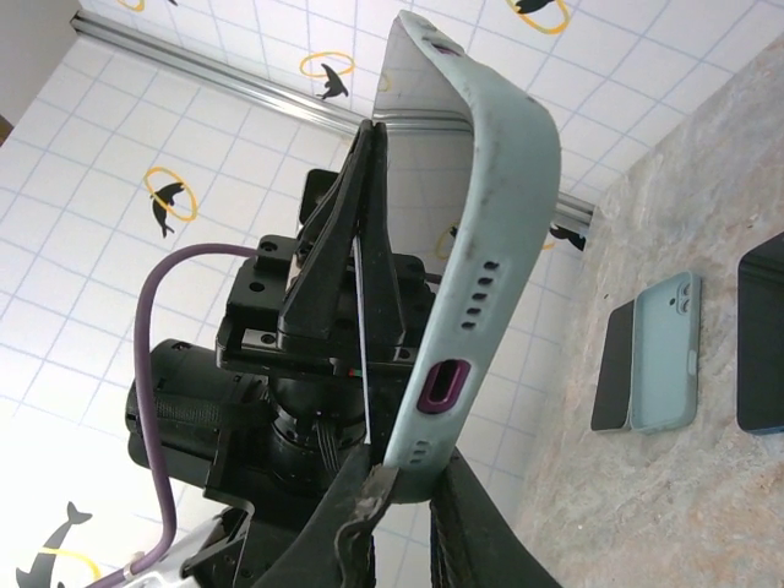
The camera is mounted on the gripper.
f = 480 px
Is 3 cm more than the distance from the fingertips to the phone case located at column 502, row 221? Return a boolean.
false

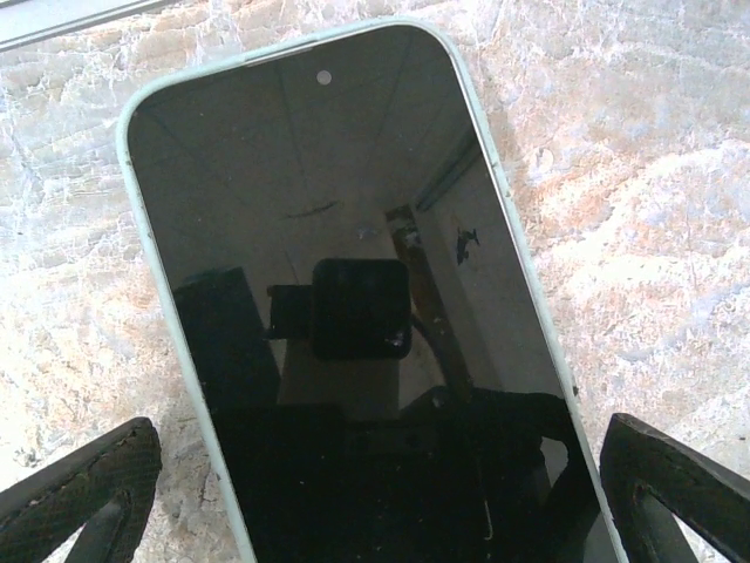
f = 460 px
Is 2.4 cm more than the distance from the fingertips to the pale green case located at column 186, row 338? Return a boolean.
false

